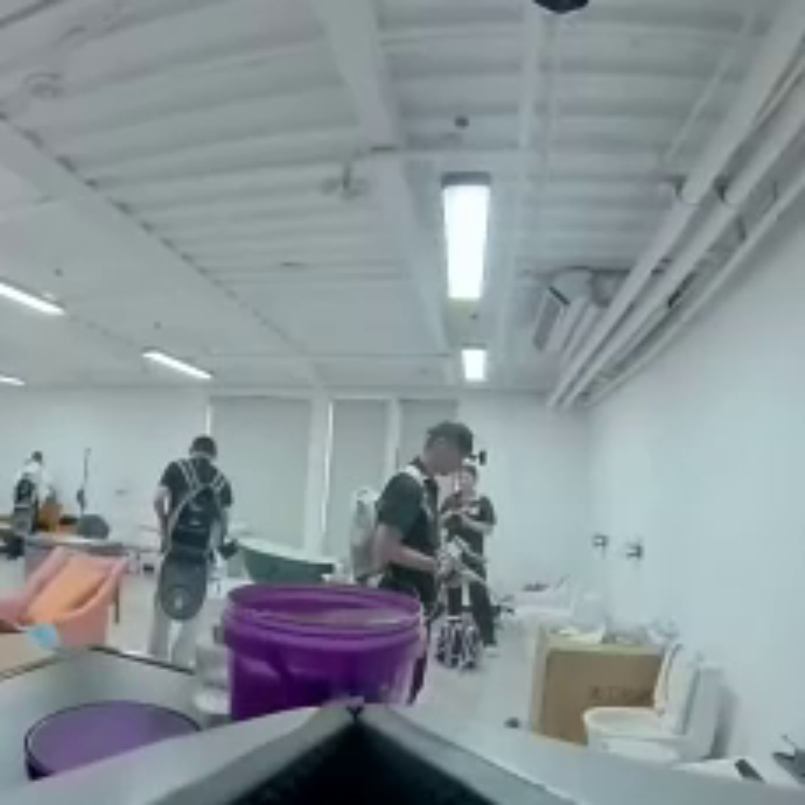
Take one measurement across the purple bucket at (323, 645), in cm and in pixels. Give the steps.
Physical size: about 13.9 cm
Edges: (225, 652), (418, 652)
Apparent size = 418 - 225 = 193 px
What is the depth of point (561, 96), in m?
1.690
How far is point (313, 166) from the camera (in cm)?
204.3
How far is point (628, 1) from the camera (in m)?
1.202
